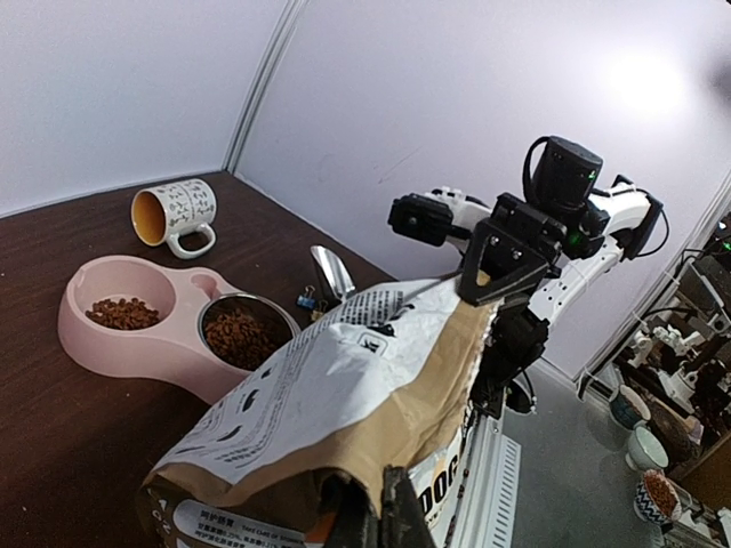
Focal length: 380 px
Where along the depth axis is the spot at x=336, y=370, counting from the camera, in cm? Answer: 14.4 centimeters
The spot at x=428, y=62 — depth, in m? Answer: 0.699 meters
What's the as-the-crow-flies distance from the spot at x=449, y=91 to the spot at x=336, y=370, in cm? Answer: 72.7 centimeters
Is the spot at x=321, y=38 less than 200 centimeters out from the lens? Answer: yep
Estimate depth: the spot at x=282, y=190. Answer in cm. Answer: 90.6 centimeters
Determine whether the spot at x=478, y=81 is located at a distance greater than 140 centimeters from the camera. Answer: nope
